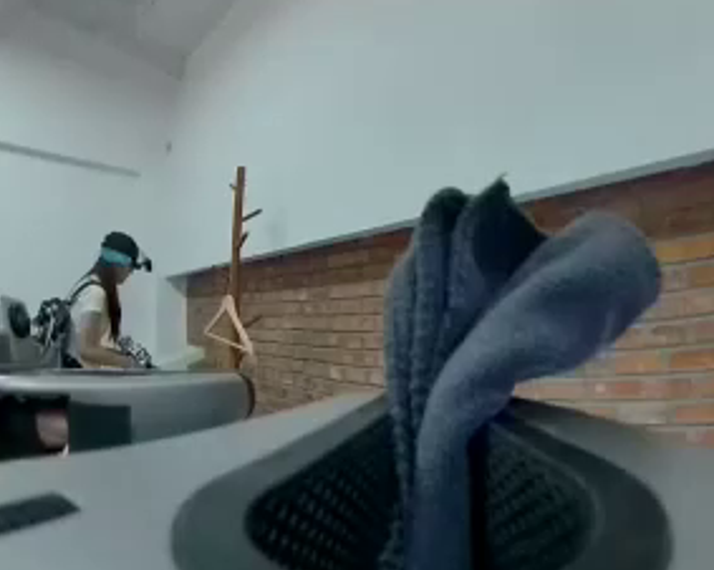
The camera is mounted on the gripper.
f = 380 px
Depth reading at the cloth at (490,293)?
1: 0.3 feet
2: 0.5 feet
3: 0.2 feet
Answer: 1
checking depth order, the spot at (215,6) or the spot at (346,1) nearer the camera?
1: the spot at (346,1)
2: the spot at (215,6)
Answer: 1
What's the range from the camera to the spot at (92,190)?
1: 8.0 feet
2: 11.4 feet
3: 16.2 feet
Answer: 1
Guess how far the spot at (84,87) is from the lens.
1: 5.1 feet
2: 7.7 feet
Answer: 2
